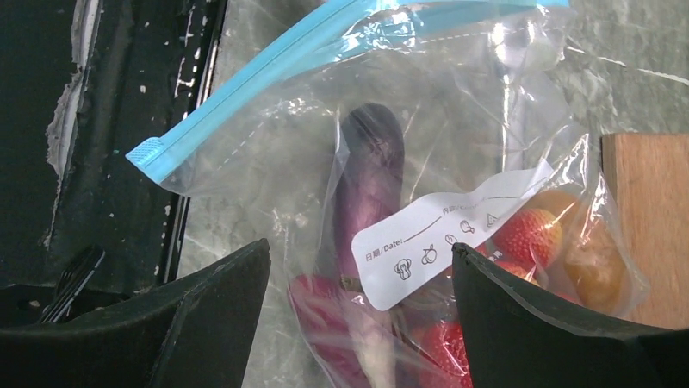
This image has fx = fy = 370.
<question>On a mirror-reversed display of this view, which side of the eggplant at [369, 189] would the brown fruit at [594, 266] show up on, left or right? Answer in JSON.</question>
<answer>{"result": "left"}</answer>
<question>With a barrier placed midway between the brown fruit at [594, 266] and the eggplant, which side of it in the image, right or left, would the arm reach to grab the brown fruit at [594, 266]? Answer in JSON.</question>
<answer>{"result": "right"}</answer>
